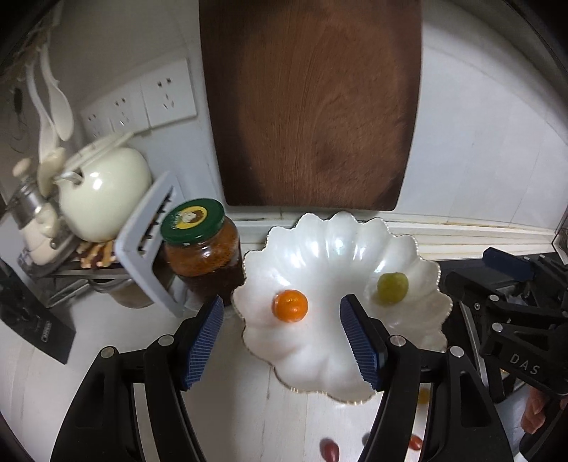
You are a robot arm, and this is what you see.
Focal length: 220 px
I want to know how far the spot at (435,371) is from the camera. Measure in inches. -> 2.3 in
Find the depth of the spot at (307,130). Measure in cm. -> 24.4 cm
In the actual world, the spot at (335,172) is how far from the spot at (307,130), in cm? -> 7.0 cm
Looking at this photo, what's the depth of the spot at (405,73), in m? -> 0.170 m
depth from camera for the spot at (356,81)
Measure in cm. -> 19.2 cm
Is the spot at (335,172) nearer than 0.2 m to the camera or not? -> no
